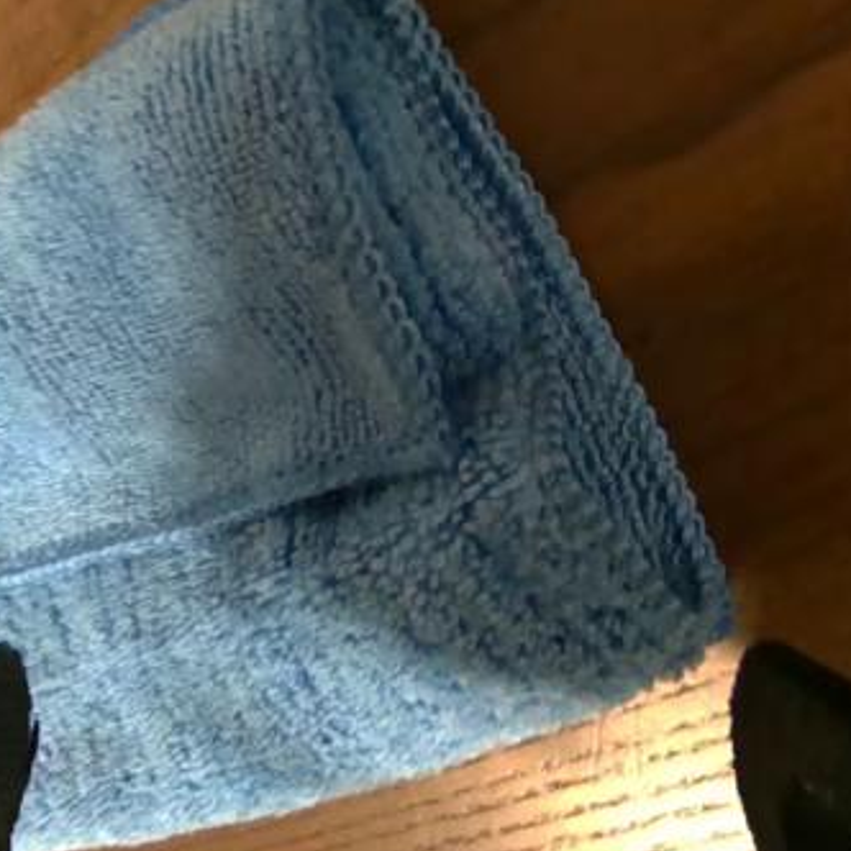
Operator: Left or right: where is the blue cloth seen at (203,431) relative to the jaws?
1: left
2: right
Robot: 1
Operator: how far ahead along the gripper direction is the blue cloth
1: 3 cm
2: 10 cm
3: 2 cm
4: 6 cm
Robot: 1
